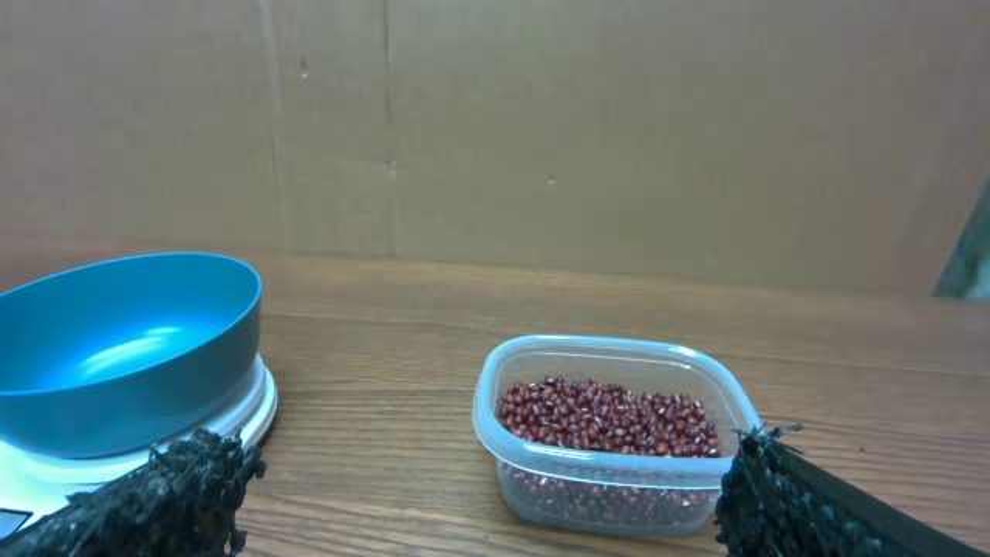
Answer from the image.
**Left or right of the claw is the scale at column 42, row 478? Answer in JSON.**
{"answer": "left"}

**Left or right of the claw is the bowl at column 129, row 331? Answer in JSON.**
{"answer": "left"}

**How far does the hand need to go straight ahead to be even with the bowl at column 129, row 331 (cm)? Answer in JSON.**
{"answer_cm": 24.9}

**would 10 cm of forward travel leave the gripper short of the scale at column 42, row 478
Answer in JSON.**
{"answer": true}

